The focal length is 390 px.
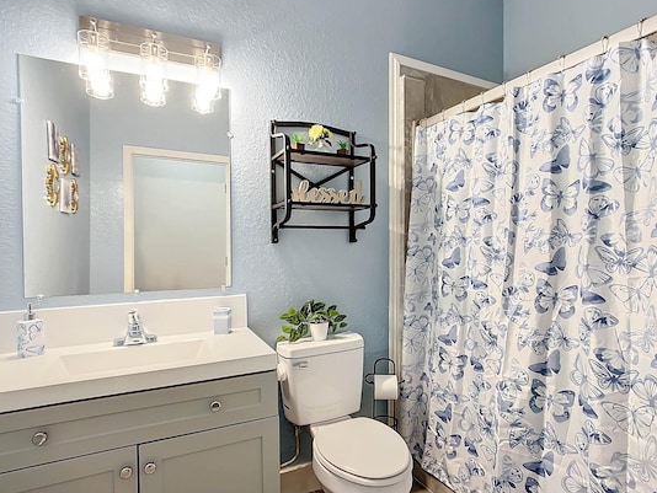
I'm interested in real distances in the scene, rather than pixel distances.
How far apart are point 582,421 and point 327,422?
3.36 feet

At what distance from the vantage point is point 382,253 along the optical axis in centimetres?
218

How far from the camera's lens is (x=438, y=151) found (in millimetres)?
1981

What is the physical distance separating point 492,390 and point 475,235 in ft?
2.16

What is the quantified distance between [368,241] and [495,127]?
85 cm

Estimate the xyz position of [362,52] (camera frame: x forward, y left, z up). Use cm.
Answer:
(210, -18, 105)

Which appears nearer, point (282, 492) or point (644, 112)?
point (644, 112)

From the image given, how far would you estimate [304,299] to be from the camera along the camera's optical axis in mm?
2003

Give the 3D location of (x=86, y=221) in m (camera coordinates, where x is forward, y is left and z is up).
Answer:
(1.61, 0.96, 0.10)

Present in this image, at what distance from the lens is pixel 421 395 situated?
2.13 m

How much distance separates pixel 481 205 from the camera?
5.53 ft

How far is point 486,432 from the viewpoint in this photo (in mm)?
1680

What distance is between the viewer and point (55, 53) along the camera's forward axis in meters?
1.54

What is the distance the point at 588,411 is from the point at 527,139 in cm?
97

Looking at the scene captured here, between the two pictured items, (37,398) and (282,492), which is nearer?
(37,398)

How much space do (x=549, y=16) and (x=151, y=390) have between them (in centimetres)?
277

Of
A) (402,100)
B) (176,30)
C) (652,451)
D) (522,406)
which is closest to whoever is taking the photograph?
(652,451)

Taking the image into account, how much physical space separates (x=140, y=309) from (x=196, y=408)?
0.56 meters

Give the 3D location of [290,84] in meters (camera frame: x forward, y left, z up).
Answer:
(1.94, 0.18, 0.80)

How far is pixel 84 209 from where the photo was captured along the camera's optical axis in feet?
5.28

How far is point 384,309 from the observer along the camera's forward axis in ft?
7.21

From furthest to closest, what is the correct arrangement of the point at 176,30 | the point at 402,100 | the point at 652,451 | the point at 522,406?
the point at 402,100 → the point at 176,30 → the point at 522,406 → the point at 652,451
